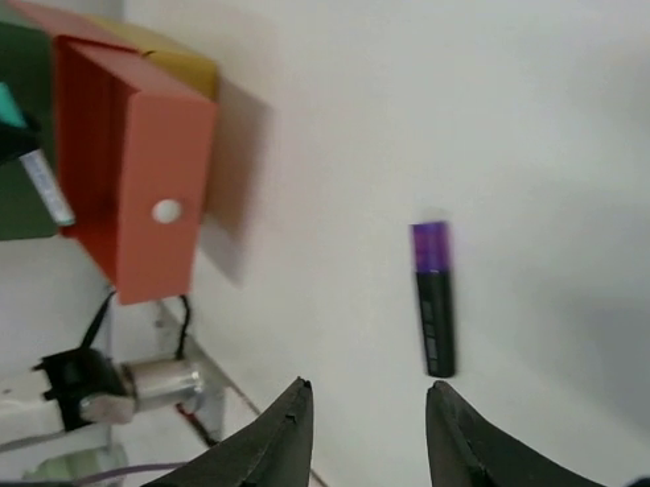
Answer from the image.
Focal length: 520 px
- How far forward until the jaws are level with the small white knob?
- Approx. 26.3 centimeters.
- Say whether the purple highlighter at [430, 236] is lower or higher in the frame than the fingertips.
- In the frame, the purple highlighter at [430, 236] appears higher than the fingertips.
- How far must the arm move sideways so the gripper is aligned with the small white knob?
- 16.9 centimeters left or so.
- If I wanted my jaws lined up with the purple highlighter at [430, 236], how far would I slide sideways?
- Close to 3.7 centimeters right.
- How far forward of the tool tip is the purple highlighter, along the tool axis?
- Still 17.8 centimeters.
